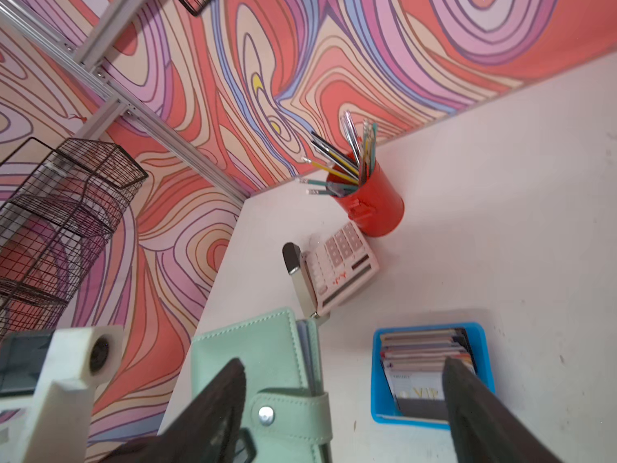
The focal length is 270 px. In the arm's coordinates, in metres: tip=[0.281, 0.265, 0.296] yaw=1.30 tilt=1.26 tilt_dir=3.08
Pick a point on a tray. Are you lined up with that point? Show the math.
Tray: at (378, 376)
Spot straight below the gripper: (493, 438)
Error right in the image ≈ -0.103 m
Error up in the image ≈ 0.058 m
Image right, in the arm's axes = (cos(yaw), sin(yaw)) = (cos(1.30), sin(1.30)) = (0.267, 0.964)
Image up, in the arm's axes = (-sin(yaw), cos(yaw)) = (-0.964, 0.267)
Move = error right * image right + error up * image up = -0.103 * (0.267, 0.964) + 0.058 * (-0.964, 0.267) = (-0.083, -0.084) m
Goal = tip + move = (0.281, 0.265) + (-0.083, -0.084) = (0.198, 0.181) m
Distance to move = sqrt((-0.083)^2 + (-0.084)^2) = 0.118 m
Lined up (within 0.02 m)? 0.118 >= 0.02, so no
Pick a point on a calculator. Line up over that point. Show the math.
Calculator: at (342, 265)
Spot straight below the gripper: (493, 438)
Error right in the image ≈ -0.154 m
Error up in the image ≈ 0.225 m
Image right, in the arm's axes = (cos(yaw), sin(yaw)) = (cos(1.30), sin(1.30)) = (0.267, 0.964)
Image up, in the arm's axes = (-sin(yaw), cos(yaw)) = (-0.964, 0.267)
Move = error right * image right + error up * image up = -0.154 * (0.267, 0.964) + 0.225 * (-0.964, 0.267) = (-0.258, -0.088) m
Goal = tip + move = (0.281, 0.265) + (-0.258, -0.088) = (0.023, 0.177) m
Distance to move = sqrt((-0.258)^2 + (-0.088)^2) = 0.273 m
Lined up before moving (within 0.02 m)? 0.273 >= 0.02, so no
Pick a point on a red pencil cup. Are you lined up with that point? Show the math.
Red pencil cup: at (378, 210)
Spot straight below the gripper: (493, 438)
Error right in the image ≈ -0.064 m
Error up in the image ≈ 0.272 m
Image right, in the arm's axes = (cos(yaw), sin(yaw)) = (cos(1.30), sin(1.30)) = (0.267, 0.964)
Image up, in the arm's axes = (-sin(yaw), cos(yaw)) = (-0.964, 0.267)
Move = error right * image right + error up * image up = -0.064 * (0.267, 0.964) + 0.272 * (-0.964, 0.267) = (-0.279, 0.011) m
Goal = tip + move = (0.281, 0.265) + (-0.279, 0.011) = (0.002, 0.276) m
Distance to move = sqrt((-0.279)^2 + 0.011^2) = 0.279 m
Lined up (within 0.02 m)? 0.279 >= 0.02, so no
